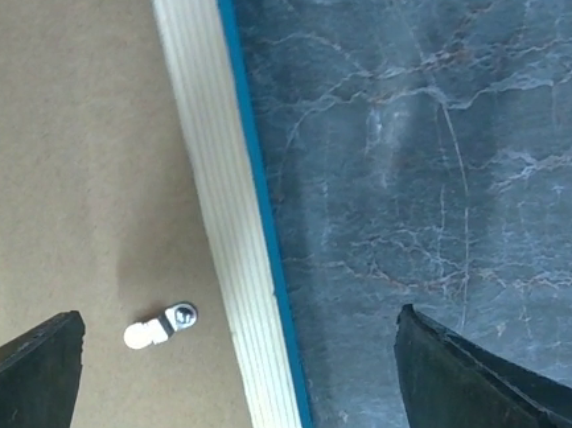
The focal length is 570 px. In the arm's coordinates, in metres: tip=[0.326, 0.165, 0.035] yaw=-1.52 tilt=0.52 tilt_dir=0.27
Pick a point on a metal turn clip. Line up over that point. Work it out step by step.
Metal turn clip: at (161, 328)
Going straight down, the gripper lands at: (239, 317)
Gap right in the picture ≈ -0.026 m
Gap up in the picture ≈ -0.013 m
Picture right, in the arm's axes = (cos(yaw), sin(yaw)) = (cos(-1.52), sin(-1.52)) = (0.051, -0.999)
Picture up, in the arm's axes = (-sin(yaw), cos(yaw)) = (0.999, 0.051)
Move = gap right × picture right + gap up × picture up = -0.026 × (0.051, -0.999) + (-0.013) × (0.999, 0.051) = (-0.014, 0.025) m
New position = tip + move = (0.326, 0.165) + (-0.014, 0.025) = (0.312, 0.190) m
Length of the move = √((-0.014)² + 0.025²) = 0.029 m
Lined up already (within 0.02 m)? 0.029 ≥ 0.02, so no
